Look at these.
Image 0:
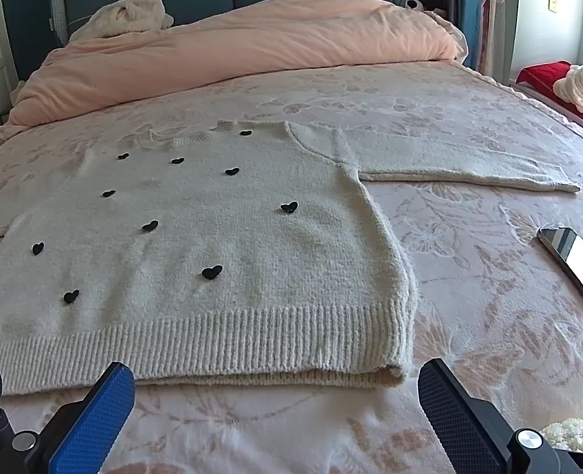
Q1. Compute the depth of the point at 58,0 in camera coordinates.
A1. I'd estimate 49.3 inches.

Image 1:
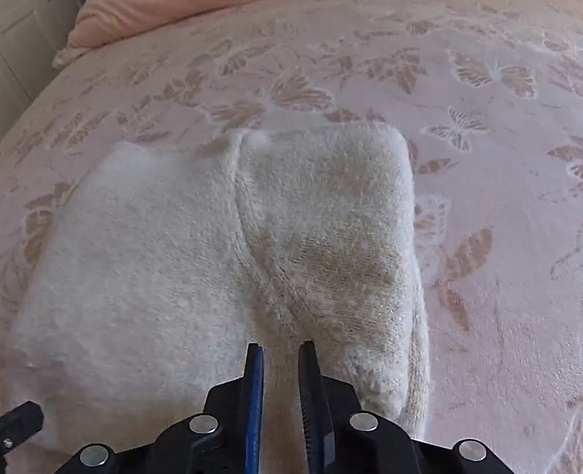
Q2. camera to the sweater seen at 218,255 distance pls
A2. 7.2 inches.

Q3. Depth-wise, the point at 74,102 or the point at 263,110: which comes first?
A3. Closer: the point at 263,110

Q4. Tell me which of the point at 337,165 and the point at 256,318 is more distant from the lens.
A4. That would be the point at 337,165.

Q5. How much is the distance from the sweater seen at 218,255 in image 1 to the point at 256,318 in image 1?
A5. Roughly 1.7 inches.

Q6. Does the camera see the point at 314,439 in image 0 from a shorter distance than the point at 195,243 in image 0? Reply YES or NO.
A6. YES

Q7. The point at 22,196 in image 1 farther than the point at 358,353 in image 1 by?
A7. Looks like 10.4 inches.

